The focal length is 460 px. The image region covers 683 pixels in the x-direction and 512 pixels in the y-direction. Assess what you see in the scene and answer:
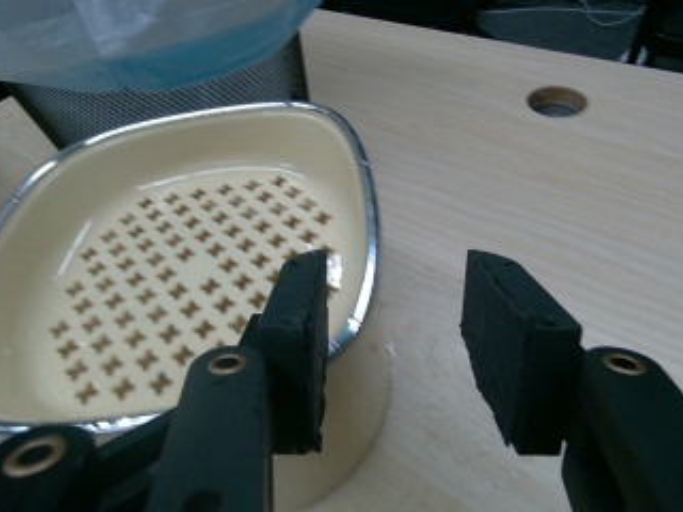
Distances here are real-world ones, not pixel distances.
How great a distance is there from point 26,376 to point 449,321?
201mm

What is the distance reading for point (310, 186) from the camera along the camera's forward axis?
0.655ft

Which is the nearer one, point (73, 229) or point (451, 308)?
point (73, 229)

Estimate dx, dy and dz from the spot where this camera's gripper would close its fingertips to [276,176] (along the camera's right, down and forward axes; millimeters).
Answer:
(-41, -44, 95)

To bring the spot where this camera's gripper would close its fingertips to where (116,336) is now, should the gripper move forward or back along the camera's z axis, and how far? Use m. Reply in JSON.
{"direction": "forward", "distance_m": 0.053}

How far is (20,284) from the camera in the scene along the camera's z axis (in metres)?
0.175

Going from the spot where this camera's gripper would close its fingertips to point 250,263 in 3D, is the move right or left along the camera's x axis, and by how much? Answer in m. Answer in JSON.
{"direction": "left", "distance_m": 0.047}

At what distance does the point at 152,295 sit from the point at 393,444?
135 millimetres

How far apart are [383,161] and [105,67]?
208 mm

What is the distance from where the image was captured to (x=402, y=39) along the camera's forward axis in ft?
1.665

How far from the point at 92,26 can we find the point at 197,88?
0.064 metres

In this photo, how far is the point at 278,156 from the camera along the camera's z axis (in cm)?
20.8

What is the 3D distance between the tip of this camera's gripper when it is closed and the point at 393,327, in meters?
0.162

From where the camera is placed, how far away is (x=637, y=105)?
37.3 centimetres

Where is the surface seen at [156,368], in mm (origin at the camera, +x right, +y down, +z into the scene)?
(-59, 36, 150)

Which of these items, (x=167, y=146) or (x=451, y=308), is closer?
(x=167, y=146)

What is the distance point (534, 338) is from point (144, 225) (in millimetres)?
173

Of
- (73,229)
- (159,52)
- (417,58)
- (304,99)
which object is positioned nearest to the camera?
(73,229)

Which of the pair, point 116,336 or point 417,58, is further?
point 417,58

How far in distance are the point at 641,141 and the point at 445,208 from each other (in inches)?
6.48

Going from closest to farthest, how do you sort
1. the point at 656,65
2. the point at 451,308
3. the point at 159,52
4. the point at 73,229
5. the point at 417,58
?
the point at 73,229 → the point at 159,52 → the point at 451,308 → the point at 417,58 → the point at 656,65

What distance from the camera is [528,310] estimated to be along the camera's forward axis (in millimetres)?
75

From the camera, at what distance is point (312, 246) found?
178 mm

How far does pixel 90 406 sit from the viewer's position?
140mm

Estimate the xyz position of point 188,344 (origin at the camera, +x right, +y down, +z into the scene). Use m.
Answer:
(-0.051, 0.030, 0.157)

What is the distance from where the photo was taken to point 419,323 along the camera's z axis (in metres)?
0.269

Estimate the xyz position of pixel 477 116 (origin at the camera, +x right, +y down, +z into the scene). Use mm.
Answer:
(117, -120, 394)
